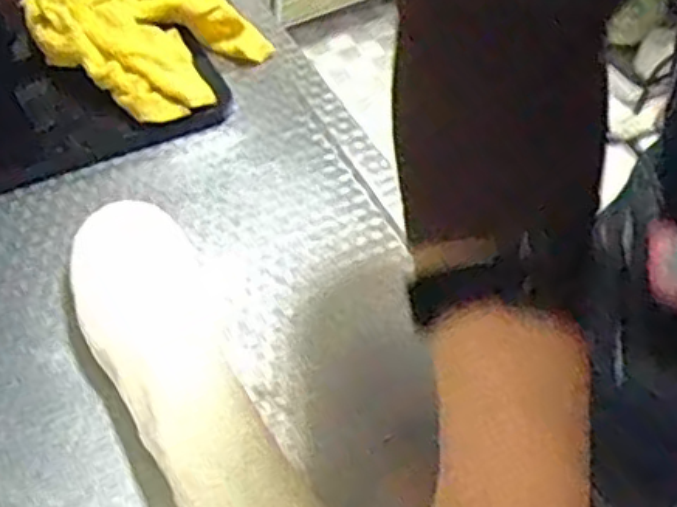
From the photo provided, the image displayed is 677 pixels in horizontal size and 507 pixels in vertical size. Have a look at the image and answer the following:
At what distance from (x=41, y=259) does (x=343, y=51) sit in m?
1.308

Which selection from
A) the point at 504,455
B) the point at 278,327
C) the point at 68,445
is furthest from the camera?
the point at 278,327

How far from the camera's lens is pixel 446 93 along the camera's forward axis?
1.220 ft

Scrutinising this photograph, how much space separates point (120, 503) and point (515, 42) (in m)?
0.268

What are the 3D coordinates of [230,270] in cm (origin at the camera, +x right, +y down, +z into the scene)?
(-6.0, 0.9, 47.5)

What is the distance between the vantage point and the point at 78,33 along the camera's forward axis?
523 millimetres

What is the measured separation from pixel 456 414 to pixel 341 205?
0.191 m

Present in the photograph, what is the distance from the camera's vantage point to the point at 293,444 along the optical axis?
0.456 m

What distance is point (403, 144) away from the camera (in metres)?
0.380

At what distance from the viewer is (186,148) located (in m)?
0.530

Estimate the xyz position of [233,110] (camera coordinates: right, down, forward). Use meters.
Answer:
(-0.068, -0.092, 0.549)

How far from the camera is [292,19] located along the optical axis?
161.6cm

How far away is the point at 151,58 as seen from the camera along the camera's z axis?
526mm

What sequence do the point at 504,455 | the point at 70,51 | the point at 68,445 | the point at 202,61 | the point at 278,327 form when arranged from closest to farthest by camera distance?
the point at 504,455 < the point at 68,445 < the point at 278,327 < the point at 70,51 < the point at 202,61

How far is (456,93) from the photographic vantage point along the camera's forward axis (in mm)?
373

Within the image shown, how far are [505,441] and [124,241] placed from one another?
0.754ft

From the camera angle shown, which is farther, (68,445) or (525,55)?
(68,445)

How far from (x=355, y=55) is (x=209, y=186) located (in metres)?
1.250

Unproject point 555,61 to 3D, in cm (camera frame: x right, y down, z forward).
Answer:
(8.9, -8.0, 36.7)

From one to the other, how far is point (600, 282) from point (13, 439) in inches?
10.85

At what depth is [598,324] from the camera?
36.4 cm

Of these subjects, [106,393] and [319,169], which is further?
[319,169]
